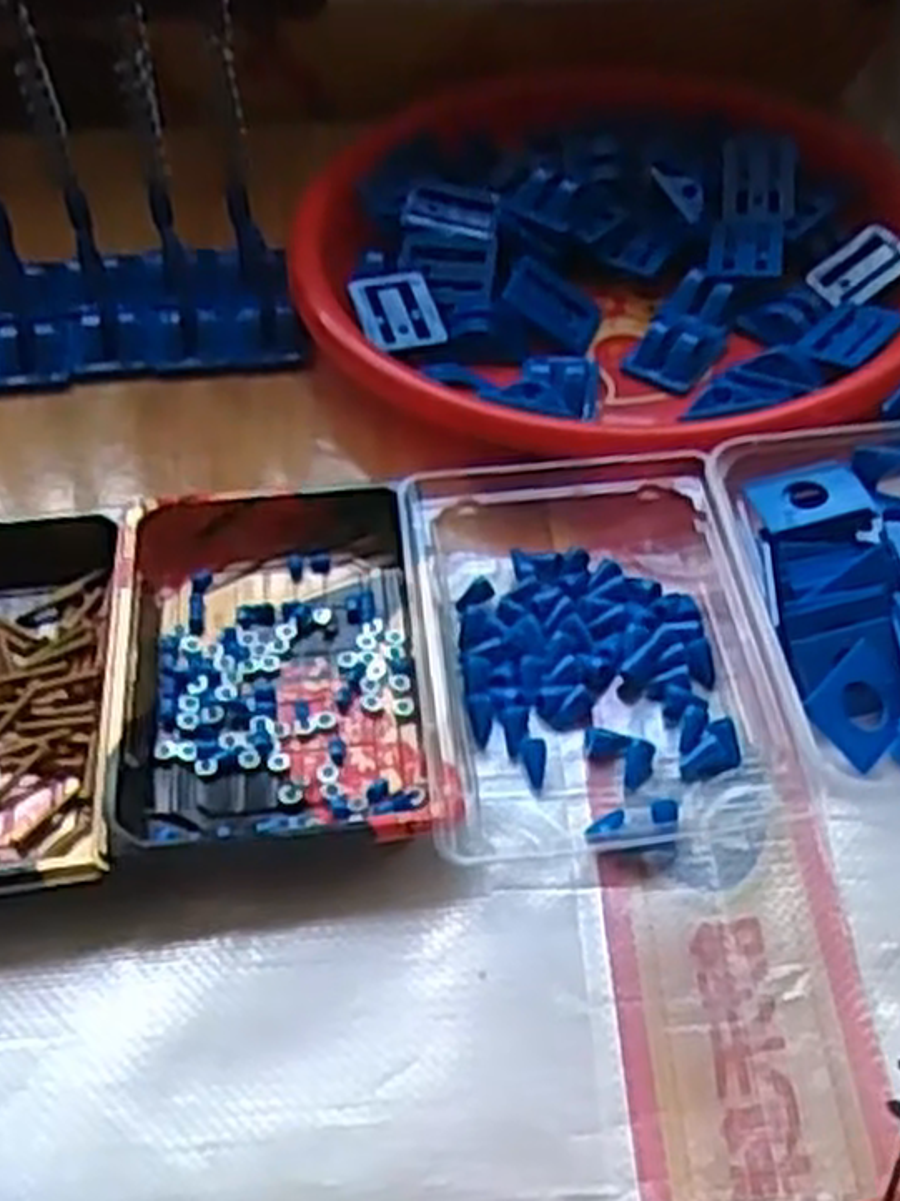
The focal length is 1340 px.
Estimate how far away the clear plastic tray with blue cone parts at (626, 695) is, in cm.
47.3
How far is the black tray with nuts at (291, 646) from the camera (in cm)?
46.5
